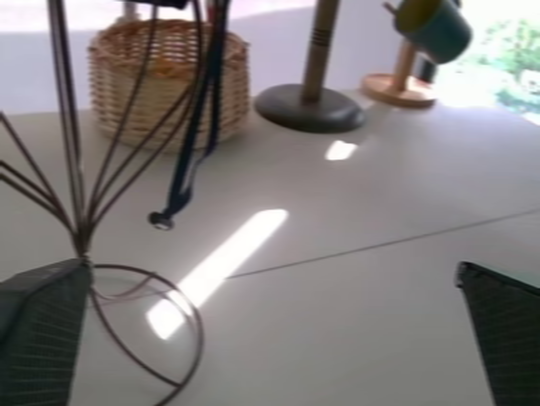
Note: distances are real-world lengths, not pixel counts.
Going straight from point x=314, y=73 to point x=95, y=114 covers 30.6 cm.
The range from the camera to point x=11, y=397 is 6.4 cm.
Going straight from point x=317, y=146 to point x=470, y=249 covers 25.6 cm.
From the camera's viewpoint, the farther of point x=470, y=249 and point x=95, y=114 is point x=95, y=114.
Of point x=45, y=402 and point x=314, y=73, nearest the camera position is point x=45, y=402.
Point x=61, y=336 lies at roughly 8.2 cm from the camera.
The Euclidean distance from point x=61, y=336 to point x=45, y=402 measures 1.2 cm.
